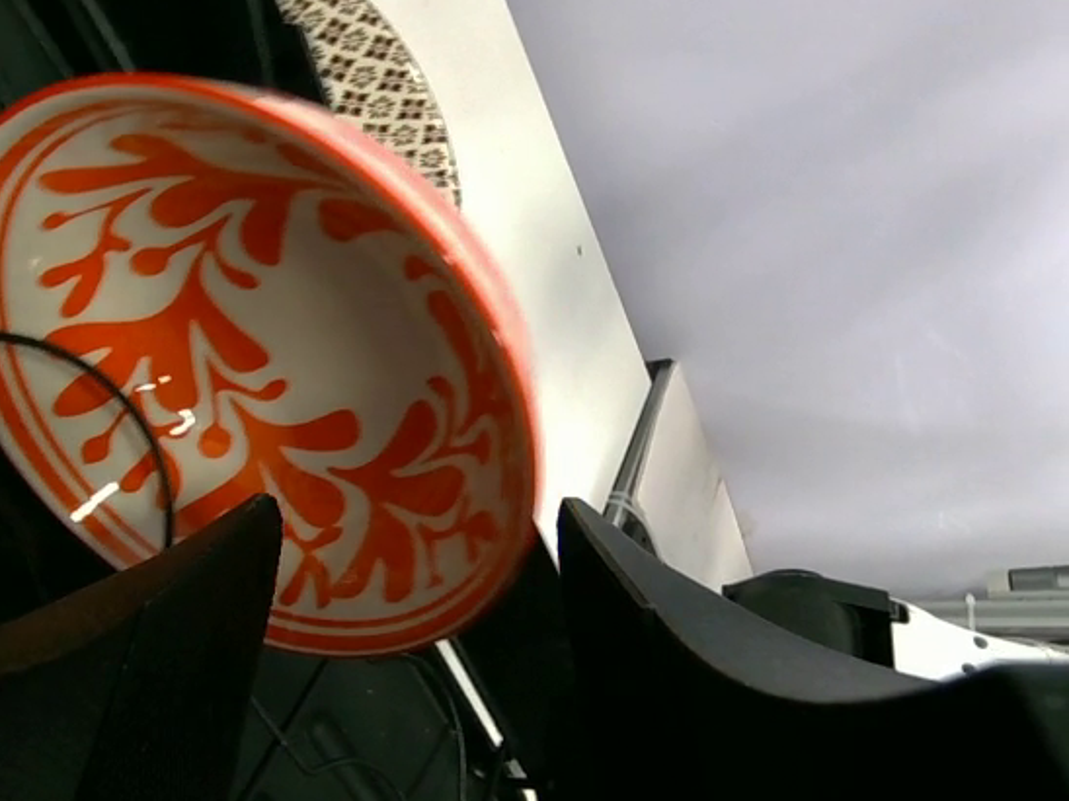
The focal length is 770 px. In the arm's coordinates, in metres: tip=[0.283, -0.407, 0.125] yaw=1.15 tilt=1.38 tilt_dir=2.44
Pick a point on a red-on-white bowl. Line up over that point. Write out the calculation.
Red-on-white bowl: at (307, 322)
Where the gripper would land: (415, 510)
Gap right in the image ≈ -0.011 m
Gap up in the image ≈ 0.043 m
Image right, in the arm's axes = (cos(yaw), sin(yaw)) = (cos(1.15), sin(1.15)) = (0.408, 0.913)
Image up, in the arm's axes = (-sin(yaw), cos(yaw)) = (-0.913, 0.408)
Move = gap right × image right + gap up × image up = -0.011 × (0.408, 0.913) + 0.043 × (-0.913, 0.408) = (-0.044, 0.008) m
New position = tip + move = (0.283, -0.407) + (-0.044, 0.008) = (0.239, -0.399) m
Distance to move = √((-0.044)² + 0.008²) = 0.045 m
Lined up before moving (within 0.02 m)? 0.045 ≥ 0.02, so no
